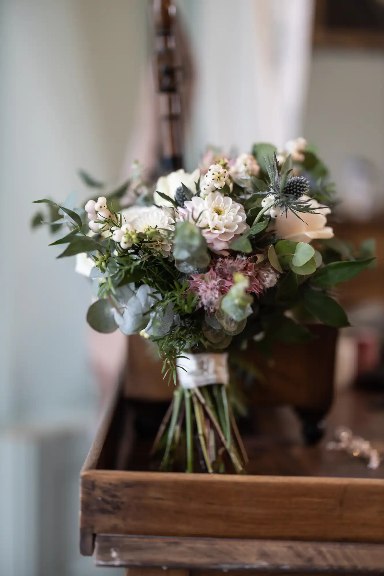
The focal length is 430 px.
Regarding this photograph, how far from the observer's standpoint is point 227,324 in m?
0.39

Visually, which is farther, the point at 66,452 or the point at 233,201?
the point at 66,452

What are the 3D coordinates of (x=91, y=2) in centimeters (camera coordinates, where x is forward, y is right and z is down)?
(133, -31, -88)

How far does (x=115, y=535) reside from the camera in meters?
0.44

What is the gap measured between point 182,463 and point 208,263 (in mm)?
282

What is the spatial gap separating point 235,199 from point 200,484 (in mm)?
300

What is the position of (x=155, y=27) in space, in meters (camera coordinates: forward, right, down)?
(0.66, -0.06, -0.40)

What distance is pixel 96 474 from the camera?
43cm

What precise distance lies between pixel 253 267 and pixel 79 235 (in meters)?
0.18

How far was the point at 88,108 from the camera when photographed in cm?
133

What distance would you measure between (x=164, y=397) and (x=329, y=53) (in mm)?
1826

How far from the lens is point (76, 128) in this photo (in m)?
1.31

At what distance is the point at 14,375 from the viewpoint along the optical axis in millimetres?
1282

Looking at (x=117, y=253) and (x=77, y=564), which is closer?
(x=117, y=253)

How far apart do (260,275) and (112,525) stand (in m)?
0.29

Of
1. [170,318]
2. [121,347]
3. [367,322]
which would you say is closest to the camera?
[170,318]

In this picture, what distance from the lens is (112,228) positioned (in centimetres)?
46

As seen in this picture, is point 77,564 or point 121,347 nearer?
point 121,347

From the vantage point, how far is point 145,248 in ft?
1.34

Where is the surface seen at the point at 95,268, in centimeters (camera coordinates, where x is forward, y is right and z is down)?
(44, -10, -2)

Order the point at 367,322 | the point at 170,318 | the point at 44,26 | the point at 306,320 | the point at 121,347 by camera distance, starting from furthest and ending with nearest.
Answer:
the point at 367,322
the point at 44,26
the point at 121,347
the point at 306,320
the point at 170,318

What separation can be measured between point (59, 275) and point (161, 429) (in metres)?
0.87

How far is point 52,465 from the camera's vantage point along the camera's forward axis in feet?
4.14
